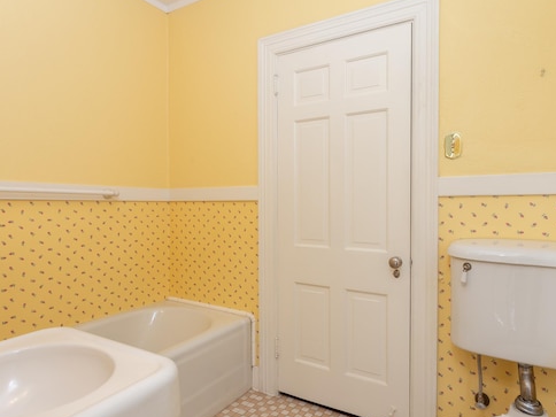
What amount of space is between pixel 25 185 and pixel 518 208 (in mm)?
2206

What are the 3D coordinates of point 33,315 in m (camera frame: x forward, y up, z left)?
(1.76, -0.53, 1.21)

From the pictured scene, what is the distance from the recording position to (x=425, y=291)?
1.59 m

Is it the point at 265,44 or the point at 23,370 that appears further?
the point at 265,44

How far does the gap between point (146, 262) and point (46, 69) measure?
1.21 metres

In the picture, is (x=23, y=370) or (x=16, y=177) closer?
(x=23, y=370)

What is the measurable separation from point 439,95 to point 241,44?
1195mm

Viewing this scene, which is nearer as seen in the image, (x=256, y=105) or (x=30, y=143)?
(x=30, y=143)

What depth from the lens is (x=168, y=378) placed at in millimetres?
839

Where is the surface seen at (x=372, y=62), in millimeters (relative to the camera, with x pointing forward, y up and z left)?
(1729, 707, -463)

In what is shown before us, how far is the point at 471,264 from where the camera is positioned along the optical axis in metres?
1.32

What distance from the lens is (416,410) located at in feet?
5.26

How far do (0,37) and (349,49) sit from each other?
64.1 inches

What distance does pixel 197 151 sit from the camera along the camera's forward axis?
234 centimetres

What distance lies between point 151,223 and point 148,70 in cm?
100

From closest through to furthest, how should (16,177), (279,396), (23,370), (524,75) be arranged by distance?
(23,370) < (524,75) < (16,177) < (279,396)

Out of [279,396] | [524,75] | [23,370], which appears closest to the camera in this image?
[23,370]

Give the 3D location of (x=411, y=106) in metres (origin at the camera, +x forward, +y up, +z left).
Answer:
(1.62, 0.47, -0.62)

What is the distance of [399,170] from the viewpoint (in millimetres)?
1649

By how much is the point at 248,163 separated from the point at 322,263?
0.74 metres

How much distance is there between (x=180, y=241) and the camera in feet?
7.99

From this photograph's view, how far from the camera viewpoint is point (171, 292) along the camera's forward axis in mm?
2473

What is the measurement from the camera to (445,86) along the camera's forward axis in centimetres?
156
